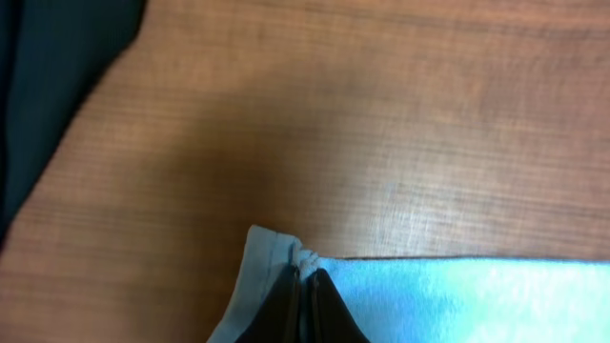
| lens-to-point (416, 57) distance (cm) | 11.1 |
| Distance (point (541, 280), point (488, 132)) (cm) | 5.0 |
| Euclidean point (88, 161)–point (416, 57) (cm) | 12.5 |
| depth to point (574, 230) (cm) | 10.0 |
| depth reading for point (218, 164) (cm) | 10.9 |
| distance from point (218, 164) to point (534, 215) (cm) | 10.8 |
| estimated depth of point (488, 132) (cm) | 10.6 |
